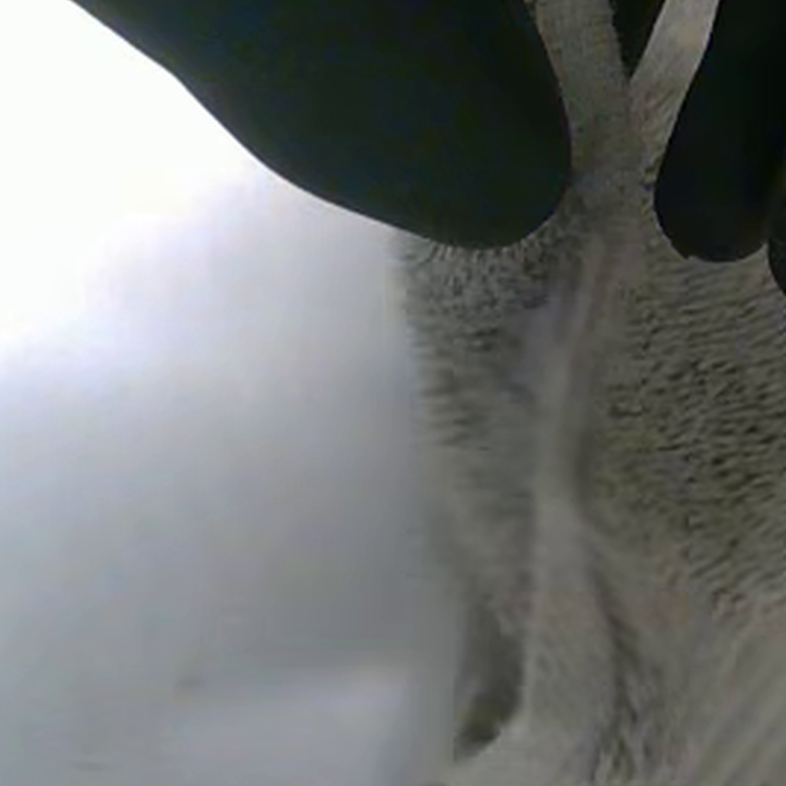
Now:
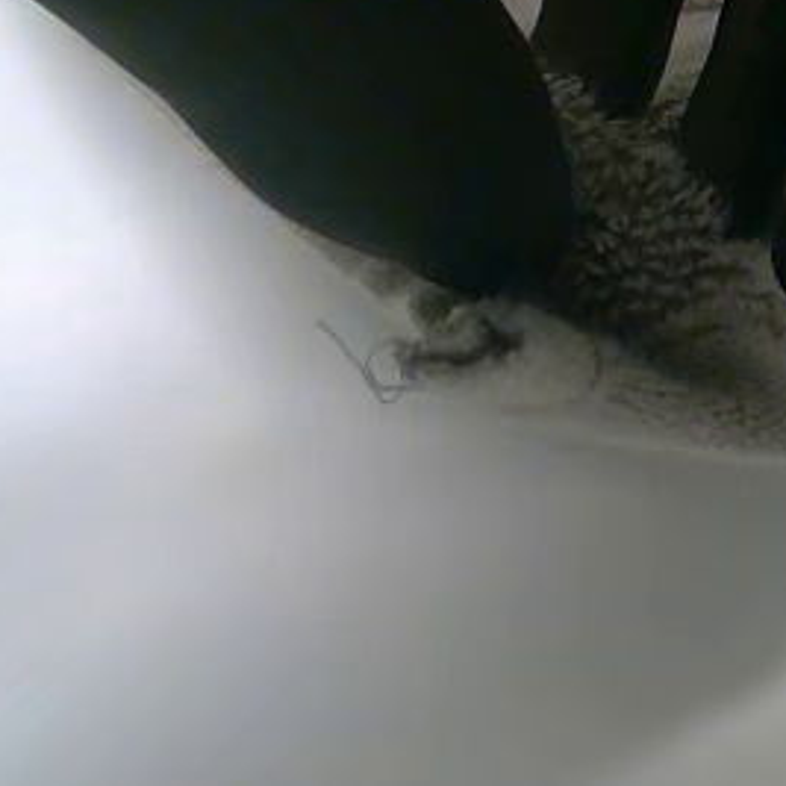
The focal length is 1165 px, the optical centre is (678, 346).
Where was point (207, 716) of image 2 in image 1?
out of view
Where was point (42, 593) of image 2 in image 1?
out of view
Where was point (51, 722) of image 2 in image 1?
out of view
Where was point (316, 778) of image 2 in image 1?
out of view
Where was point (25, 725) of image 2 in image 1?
out of view
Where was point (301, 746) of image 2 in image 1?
out of view
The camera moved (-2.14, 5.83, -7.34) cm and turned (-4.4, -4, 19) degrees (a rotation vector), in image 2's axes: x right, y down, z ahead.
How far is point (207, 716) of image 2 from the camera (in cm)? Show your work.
In image 1: out of view, so can't triangulate
Estimated depth ≈ 22.8 cm
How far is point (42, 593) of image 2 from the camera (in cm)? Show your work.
In image 1: out of view, so can't triangulate
Estimated depth ≈ 22.7 cm
